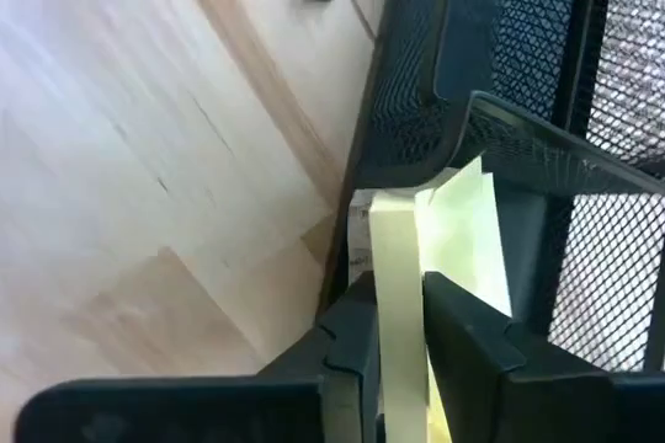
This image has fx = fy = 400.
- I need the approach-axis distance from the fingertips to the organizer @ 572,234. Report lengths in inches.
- 2.5 inches
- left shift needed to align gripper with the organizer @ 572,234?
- no
